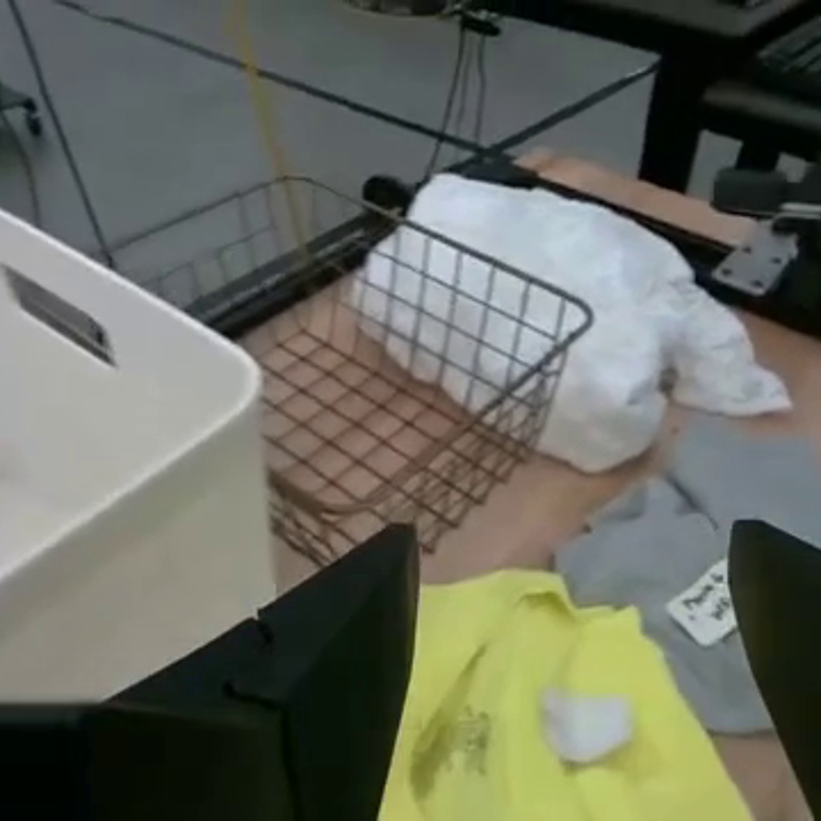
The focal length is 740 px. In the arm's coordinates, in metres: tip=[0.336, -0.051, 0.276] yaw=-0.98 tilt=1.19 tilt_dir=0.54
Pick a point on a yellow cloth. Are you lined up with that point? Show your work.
Yellow cloth: at (507, 646)
Spot straight below the gripper: below the picture
Gap right in the picture ~ 0.023 m
Gap up in the picture ~ 0.131 m
Picture right, in the arm's axes = (cos(yaw), sin(yaw)) = (cos(-0.98), sin(-0.98)) = (0.557, -0.830)
Picture up, in the arm's axes = (-sin(yaw), cos(yaw)) = (0.830, 0.557)
Move = gap right * picture right + gap up * picture up = 0.023 * (0.557, -0.830) + 0.131 * (0.830, 0.557) = (0.122, 0.054) m
New position = tip + move = (0.336, -0.051) + (0.122, 0.054) = (0.458, 0.003) m
Distance to move = sqrt(0.122**2 + 0.054**2) = 0.133 m
Lined up (within 0.02 m)? 0.133 >= 0.02, so no
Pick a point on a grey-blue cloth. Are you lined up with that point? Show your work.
Grey-blue cloth: at (735, 477)
Spot straight below the gripper: below the picture
Gap right in the picture ~ 0.184 m
Gap up in the picture ~ 0.279 m
Picture right, in the arm's axes = (cos(yaw), sin(yaw)) = (cos(-0.98), sin(-0.98)) = (0.557, -0.830)
Picture up, in the arm's axes = (-sin(yaw), cos(yaw)) = (0.830, 0.557)
Move = gap right * picture right + gap up * picture up = 0.184 * (0.557, -0.830) + 0.279 * (0.830, 0.557) = (0.334, 0.003) m
New position = tip + move = (0.336, -0.051) + (0.334, 0.003) = (0.670, -0.048) m
Distance to move = sqrt(0.334**2 + 0.003**2) = 0.334 m
Lined up (within 0.02 m)? 0.334 >= 0.02, so no
